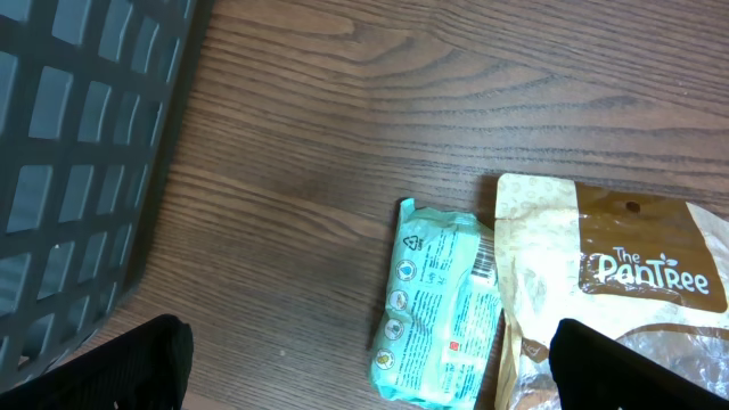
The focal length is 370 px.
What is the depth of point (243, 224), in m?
0.257
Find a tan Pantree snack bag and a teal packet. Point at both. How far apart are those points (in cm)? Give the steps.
Tan Pantree snack bag: pixel (621, 279), depth ≈ 19.0 cm
Teal packet: pixel (439, 308), depth ≈ 22.6 cm
Offset across the image ≈ 9.1 cm
Depth offset = 22.6 − 19.0 = 3.6 cm
Distance = √(offset across the image² + depth offset²) = √(9.1² + 3.6²) = 9.8 cm
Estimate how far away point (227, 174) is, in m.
0.255
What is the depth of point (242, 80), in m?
0.248
